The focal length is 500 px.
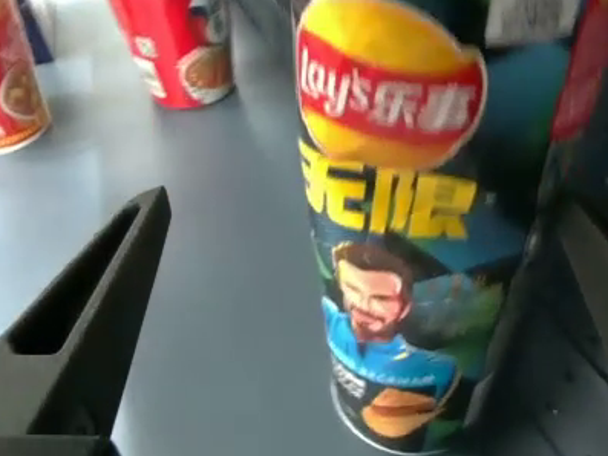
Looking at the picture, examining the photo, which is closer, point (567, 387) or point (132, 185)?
point (567, 387)

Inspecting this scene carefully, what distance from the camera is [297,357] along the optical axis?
0.803ft

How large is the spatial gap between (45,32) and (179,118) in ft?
0.607

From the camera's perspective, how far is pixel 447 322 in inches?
5.33

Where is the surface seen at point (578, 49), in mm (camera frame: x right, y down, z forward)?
(49, -32, 87)

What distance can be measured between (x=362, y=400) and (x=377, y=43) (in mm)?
132

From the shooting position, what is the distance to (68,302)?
91 millimetres

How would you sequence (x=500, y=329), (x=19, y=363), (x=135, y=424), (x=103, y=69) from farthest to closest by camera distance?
1. (x=103, y=69)
2. (x=135, y=424)
3. (x=500, y=329)
4. (x=19, y=363)

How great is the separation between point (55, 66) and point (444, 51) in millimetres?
466

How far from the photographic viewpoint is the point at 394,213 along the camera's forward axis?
0.365ft

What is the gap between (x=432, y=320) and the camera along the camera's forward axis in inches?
5.32

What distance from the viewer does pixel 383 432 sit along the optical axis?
0.620ft

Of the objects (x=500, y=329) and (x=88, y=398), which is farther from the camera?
(x=500, y=329)

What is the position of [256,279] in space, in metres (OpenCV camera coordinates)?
(-0.026, 0.028, 0.279)

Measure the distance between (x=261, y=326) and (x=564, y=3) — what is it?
0.688ft

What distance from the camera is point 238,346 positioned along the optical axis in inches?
9.90

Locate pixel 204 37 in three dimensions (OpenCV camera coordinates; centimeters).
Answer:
(-7.1, -13.7, 36.0)

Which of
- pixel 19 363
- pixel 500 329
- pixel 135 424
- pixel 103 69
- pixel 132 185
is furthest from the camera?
pixel 103 69

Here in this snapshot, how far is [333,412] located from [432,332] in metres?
0.104

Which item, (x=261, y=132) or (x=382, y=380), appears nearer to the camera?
(x=382, y=380)

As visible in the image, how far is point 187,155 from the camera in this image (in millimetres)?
358

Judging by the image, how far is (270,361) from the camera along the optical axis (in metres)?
0.245
